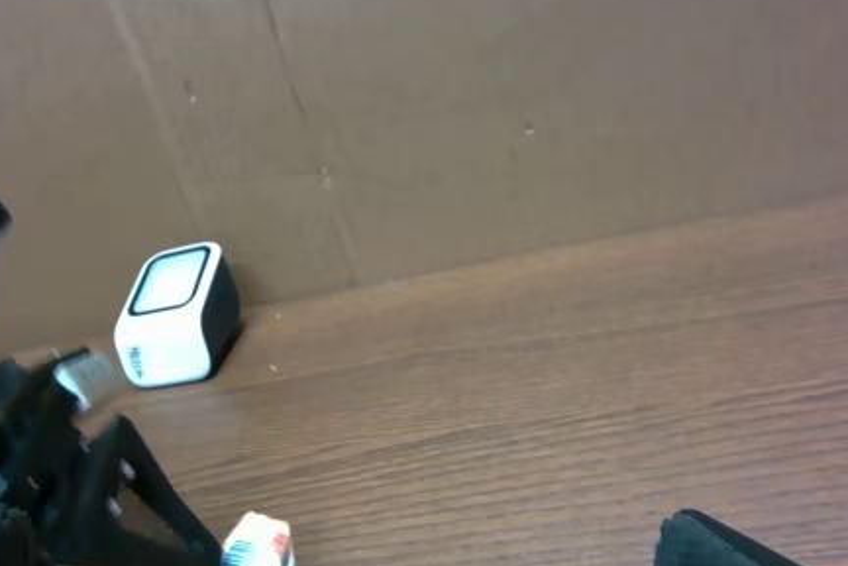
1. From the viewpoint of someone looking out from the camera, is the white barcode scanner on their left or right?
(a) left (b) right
(a)
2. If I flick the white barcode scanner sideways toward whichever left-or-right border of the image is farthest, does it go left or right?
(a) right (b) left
(a)
